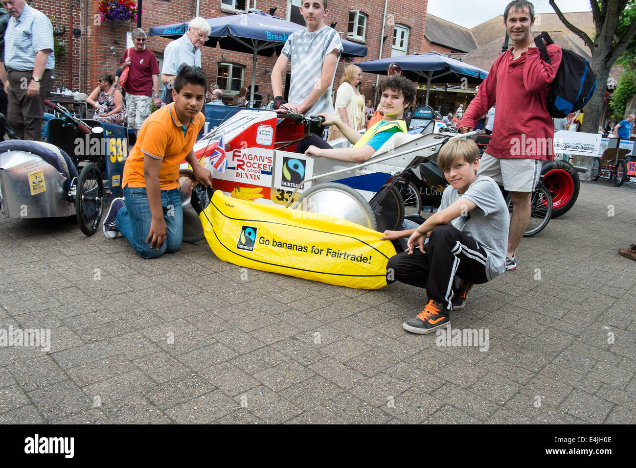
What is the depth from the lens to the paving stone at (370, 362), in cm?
263.1
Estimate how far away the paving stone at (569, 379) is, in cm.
262.9
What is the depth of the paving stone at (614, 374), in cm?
269.7
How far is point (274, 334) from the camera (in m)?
2.87
